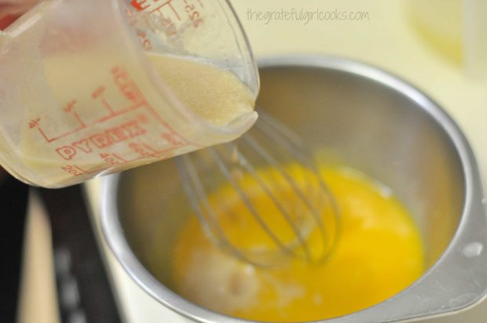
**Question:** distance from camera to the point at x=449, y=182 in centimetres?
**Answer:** 35.9 cm

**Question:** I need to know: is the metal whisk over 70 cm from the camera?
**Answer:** no

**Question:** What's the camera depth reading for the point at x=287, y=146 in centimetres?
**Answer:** 43.0 cm

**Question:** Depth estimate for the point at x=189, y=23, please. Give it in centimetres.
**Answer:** 29.8 cm

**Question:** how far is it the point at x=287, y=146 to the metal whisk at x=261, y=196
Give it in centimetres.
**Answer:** 2.6 cm

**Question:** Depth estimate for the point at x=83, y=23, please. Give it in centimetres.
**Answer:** 25.1 cm

